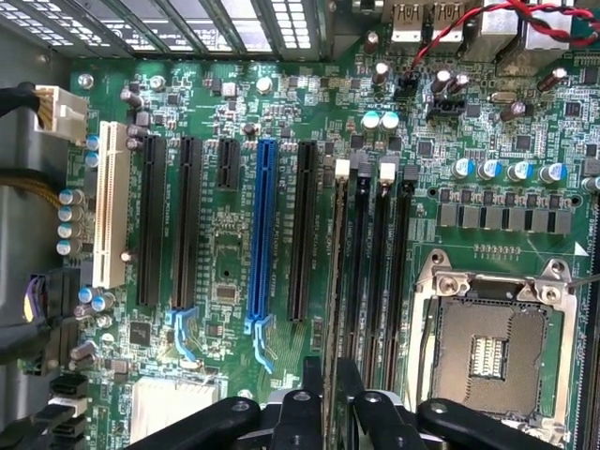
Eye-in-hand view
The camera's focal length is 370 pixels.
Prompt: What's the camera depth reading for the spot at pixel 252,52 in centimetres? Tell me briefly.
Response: 18.6 cm, roughly.

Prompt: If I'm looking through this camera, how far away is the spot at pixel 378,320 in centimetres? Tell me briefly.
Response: 18.5 cm.

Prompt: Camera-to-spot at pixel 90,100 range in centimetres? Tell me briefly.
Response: 20.3 cm or so.

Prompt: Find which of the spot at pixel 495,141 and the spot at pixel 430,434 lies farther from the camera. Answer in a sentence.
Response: The spot at pixel 495,141 lies farther out.

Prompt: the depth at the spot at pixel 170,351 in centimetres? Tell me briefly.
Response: Looks like 20.3 cm.

